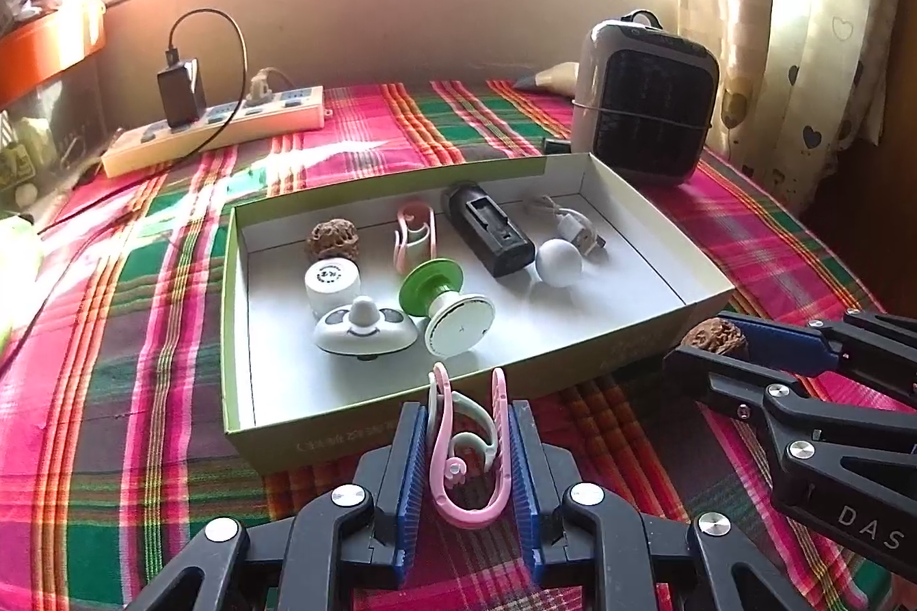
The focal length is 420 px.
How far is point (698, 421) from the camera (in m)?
0.175
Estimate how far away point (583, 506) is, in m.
0.074
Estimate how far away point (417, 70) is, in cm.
53.7
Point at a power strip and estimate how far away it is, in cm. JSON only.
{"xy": [298, 109], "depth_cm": 35.4}
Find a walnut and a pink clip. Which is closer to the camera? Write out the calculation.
Walnut: at (332, 238), depth ≈ 20.7 cm
Pink clip: at (446, 469), depth ≈ 10.4 cm
Comparison: 10.4 < 20.7
Answer: pink clip
